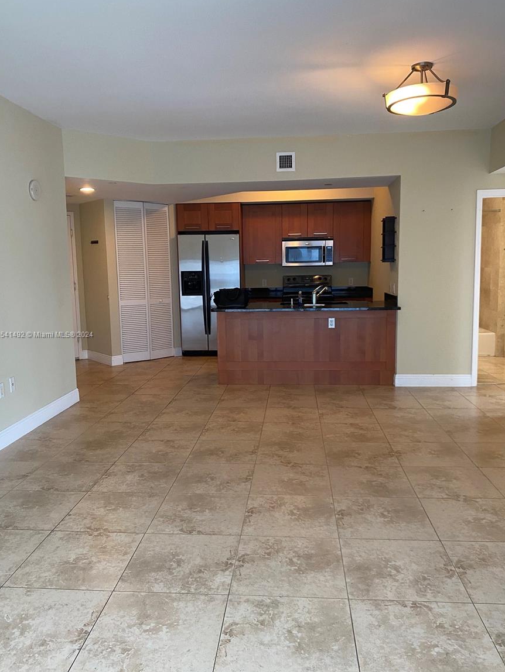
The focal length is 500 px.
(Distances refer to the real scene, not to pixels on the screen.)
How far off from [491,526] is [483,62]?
9.42ft

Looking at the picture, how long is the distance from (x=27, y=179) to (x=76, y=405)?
7.04ft

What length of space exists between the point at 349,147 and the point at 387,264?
1562 mm

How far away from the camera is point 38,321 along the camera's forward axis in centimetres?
425

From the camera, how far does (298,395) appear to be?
16.9 ft

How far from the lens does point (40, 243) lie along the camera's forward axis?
429 cm

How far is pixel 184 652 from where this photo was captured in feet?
5.73

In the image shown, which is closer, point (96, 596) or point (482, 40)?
point (96, 596)

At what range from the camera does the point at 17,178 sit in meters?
3.92

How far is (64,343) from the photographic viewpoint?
15.6 ft

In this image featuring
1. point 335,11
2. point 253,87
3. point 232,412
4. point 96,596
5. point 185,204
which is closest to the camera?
point 96,596

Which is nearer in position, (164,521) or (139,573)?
(139,573)

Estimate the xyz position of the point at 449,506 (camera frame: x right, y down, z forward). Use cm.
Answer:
(108, 94, 275)

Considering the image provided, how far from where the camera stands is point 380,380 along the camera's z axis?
5.52 m

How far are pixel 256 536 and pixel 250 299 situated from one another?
550 cm

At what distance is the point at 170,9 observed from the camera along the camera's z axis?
2.50 metres

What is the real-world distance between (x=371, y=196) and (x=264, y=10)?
495 cm

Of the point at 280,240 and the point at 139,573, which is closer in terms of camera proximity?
the point at 139,573

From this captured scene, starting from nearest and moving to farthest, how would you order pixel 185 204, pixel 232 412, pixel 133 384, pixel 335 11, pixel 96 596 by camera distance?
pixel 96 596 → pixel 335 11 → pixel 232 412 → pixel 133 384 → pixel 185 204

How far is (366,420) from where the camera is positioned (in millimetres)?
4265

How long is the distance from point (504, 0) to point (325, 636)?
3.00 m

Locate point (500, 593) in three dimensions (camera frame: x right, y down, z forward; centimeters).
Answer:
(100, 104, 203)

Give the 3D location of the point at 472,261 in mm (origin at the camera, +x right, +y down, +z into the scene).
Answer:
(2273, -775, 5172)
